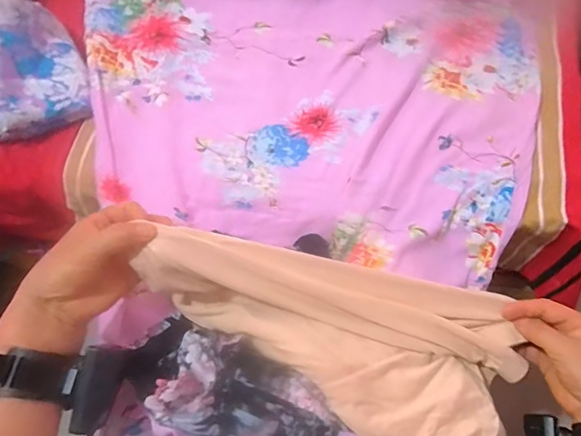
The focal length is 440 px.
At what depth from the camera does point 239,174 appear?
529 mm

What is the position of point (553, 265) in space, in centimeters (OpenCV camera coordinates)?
(33.9, 6.1, 53.2)

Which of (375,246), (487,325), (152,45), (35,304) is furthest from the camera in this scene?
(152,45)

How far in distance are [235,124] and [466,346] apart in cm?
36.7

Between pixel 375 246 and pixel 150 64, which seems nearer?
pixel 375 246

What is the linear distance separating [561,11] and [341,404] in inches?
21.86

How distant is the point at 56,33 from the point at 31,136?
13.2cm

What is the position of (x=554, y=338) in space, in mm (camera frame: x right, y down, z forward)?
(252, 115, 391)

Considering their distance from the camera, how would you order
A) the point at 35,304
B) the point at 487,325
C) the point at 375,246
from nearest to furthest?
the point at 35,304
the point at 487,325
the point at 375,246

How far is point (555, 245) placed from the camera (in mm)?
534

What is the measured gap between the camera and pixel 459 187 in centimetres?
48.1

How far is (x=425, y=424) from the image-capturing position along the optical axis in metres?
0.369

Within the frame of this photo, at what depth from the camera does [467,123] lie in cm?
51.6

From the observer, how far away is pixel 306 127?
21.36 inches

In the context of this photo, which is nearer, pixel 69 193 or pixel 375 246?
pixel 375 246

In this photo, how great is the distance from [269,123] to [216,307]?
24.0 centimetres

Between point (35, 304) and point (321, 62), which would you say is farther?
point (321, 62)

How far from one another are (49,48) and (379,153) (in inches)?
16.62

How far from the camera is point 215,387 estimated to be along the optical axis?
39.3 cm

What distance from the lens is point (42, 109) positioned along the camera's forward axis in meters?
0.548

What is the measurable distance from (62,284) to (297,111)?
0.320 m

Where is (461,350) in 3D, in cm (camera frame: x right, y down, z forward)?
(16.9, 13.0, 41.2)

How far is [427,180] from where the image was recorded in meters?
0.495
